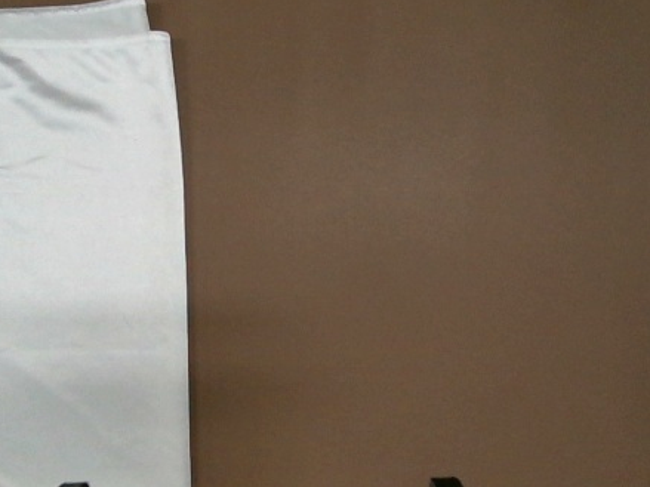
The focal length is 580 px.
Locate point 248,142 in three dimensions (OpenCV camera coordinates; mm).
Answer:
(-84, -108, 625)

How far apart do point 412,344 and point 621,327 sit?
0.784 feet

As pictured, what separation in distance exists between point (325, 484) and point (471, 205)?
35.7cm

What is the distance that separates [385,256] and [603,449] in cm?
34.0

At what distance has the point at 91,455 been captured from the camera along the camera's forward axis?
0.62m

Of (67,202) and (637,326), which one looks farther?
(637,326)

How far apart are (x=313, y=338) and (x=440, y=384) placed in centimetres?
15.4

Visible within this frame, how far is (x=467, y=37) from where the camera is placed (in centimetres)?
63.7

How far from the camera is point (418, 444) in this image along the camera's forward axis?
2.118ft

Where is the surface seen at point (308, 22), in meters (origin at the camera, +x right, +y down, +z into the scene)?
(-0.018, -0.235, 0.626)

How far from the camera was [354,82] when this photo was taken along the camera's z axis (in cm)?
63.1

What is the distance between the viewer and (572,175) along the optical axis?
0.65 m

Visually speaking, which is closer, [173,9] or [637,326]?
[173,9]

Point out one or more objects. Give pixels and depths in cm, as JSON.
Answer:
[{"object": "cloth", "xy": [2, 218], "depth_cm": 60.9}]

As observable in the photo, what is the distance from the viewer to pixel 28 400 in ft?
2.02

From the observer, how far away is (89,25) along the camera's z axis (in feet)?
2.00

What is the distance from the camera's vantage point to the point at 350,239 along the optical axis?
63.5cm
